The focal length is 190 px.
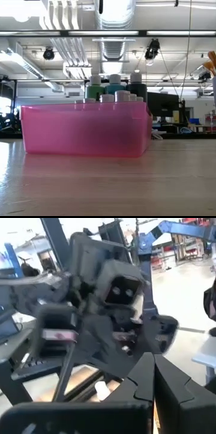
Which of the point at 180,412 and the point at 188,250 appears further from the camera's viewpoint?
the point at 188,250

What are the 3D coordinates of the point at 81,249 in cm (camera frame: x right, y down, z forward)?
(-3.5, -10.7, 27.7)

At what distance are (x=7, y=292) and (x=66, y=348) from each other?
0.535ft

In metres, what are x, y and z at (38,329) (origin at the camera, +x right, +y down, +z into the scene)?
(-0.066, 0.003, 0.196)

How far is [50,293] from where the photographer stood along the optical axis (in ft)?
0.957

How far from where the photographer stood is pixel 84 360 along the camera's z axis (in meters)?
0.217

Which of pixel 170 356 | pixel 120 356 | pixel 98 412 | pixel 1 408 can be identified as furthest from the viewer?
pixel 170 356

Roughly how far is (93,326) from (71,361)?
0.047 m

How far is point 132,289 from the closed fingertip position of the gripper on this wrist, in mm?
143

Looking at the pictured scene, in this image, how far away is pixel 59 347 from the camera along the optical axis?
0.687 ft

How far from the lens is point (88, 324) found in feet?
0.667

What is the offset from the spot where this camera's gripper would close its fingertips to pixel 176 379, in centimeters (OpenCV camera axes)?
(0.1, 0.0, -3.6)

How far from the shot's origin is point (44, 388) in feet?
2.585

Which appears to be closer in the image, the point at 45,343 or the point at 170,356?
the point at 45,343

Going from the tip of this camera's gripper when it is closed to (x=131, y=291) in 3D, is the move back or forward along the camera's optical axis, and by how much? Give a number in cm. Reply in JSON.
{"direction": "forward", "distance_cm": 12.9}

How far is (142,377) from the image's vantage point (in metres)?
0.074

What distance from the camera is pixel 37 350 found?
20.4 centimetres

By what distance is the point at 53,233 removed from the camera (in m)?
0.477

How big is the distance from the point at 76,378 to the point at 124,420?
71.7cm

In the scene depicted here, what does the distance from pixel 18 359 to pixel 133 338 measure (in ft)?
2.328

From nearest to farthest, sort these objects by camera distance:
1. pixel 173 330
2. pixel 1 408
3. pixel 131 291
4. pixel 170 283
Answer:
pixel 131 291 → pixel 173 330 → pixel 1 408 → pixel 170 283

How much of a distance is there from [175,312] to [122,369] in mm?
3264

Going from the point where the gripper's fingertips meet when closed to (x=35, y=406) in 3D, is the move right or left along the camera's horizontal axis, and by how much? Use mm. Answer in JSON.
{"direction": "left", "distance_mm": 38}

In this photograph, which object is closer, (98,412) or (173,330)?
(98,412)

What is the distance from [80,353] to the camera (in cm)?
21.4

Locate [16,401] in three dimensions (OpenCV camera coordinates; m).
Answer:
(-0.356, 0.299, 0.817)

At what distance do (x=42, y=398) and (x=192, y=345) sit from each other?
2041mm
